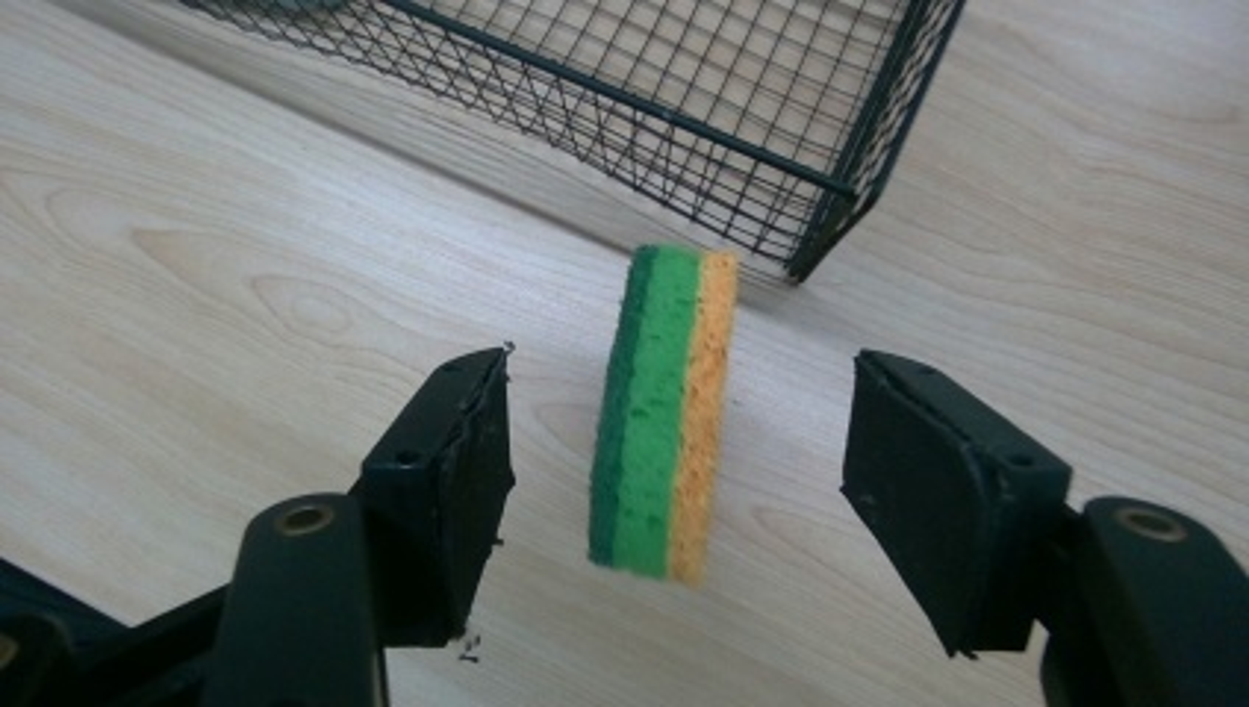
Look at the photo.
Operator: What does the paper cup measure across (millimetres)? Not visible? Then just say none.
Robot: none
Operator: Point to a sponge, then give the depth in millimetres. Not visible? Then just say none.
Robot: x=661, y=410, 142 mm
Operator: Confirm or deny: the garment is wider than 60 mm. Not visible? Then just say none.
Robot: none
